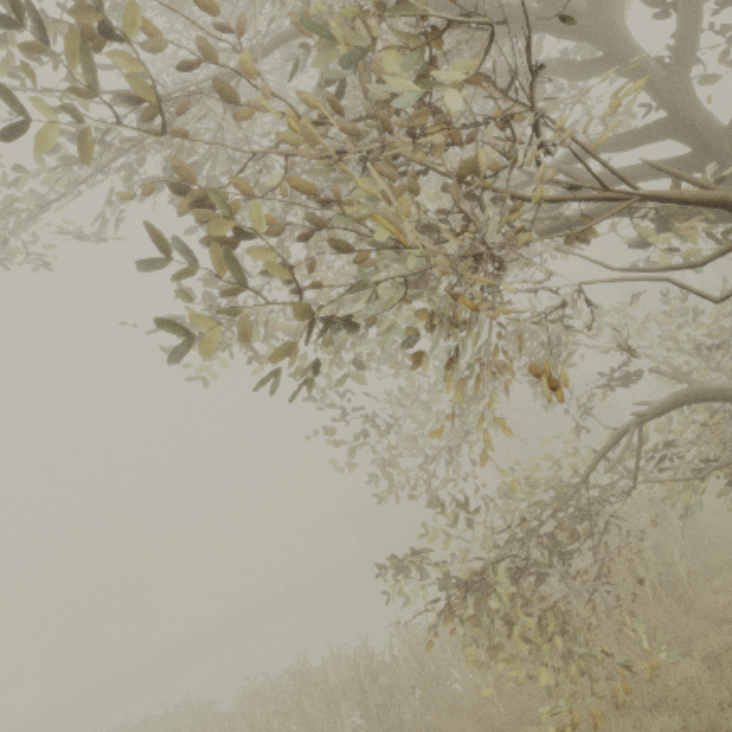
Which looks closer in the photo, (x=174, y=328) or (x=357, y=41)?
(x=357, y=41)

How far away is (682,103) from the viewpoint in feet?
18.2

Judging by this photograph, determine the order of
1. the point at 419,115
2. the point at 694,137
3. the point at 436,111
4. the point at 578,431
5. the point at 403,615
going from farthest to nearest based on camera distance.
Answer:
the point at 403,615 → the point at 578,431 → the point at 694,137 → the point at 436,111 → the point at 419,115

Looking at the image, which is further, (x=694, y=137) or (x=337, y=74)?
(x=694, y=137)

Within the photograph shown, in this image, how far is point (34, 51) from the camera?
2571 mm

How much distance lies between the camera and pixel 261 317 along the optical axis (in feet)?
20.5

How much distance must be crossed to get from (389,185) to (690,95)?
15.2ft

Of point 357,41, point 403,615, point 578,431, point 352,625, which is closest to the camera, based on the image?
point 357,41

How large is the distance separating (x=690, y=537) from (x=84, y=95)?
14.8m

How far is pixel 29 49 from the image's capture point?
255cm

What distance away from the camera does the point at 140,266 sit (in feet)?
8.61

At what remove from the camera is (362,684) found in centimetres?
1128

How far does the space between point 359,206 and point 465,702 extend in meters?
11.4

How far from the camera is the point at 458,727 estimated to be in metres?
9.56

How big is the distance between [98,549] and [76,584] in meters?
3.33

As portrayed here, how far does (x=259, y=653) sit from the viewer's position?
32.9 m

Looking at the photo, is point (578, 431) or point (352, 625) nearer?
point (578, 431)

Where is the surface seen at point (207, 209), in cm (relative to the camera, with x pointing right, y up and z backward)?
(-79, 80, -278)
